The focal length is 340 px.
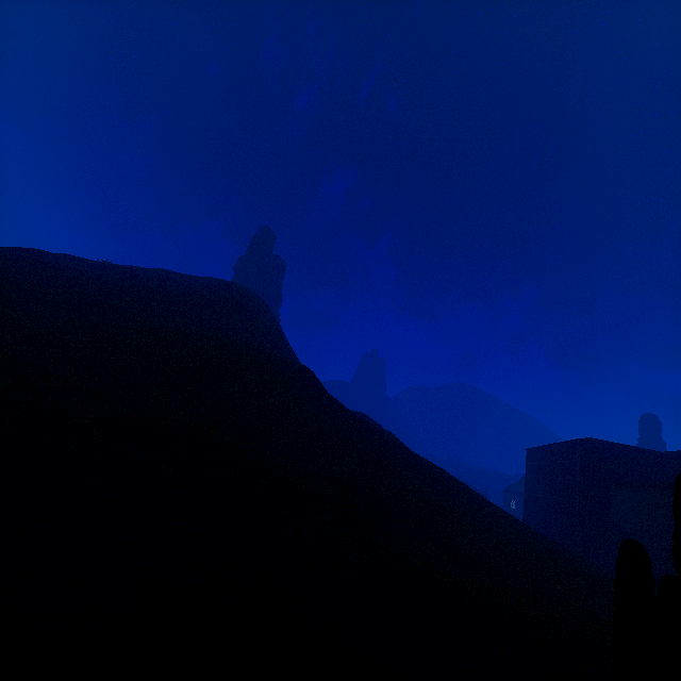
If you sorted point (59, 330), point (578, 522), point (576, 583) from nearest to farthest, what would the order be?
point (576, 583)
point (59, 330)
point (578, 522)

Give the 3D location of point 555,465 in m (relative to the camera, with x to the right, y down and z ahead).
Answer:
(25.53, 14.81, 40.34)

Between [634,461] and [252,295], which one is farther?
[252,295]

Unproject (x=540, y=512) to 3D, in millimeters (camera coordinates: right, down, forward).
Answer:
(24939, 21481, 42562)

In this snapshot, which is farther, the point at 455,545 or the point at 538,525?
the point at 538,525

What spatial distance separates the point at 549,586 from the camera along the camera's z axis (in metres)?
16.4

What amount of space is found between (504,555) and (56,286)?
3684cm

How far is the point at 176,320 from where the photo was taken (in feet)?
98.9

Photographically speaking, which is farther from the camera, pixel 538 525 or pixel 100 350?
pixel 538 525

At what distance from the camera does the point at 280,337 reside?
42.7 metres

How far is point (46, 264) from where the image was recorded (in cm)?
3139

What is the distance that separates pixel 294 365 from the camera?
29547 millimetres

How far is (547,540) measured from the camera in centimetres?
2405

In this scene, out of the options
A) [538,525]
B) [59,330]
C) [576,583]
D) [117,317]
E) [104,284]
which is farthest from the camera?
[538,525]

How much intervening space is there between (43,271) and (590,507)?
5538cm

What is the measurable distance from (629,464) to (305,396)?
1333 inches

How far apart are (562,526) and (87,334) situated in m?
46.8

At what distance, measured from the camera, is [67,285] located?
2806 centimetres

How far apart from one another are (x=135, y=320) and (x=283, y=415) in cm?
1350

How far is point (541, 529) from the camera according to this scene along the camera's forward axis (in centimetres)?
4144

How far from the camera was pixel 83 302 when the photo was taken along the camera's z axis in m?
25.9

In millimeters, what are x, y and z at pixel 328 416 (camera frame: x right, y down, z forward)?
(-1005, 6246, 27953)

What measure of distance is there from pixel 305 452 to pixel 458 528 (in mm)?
10884
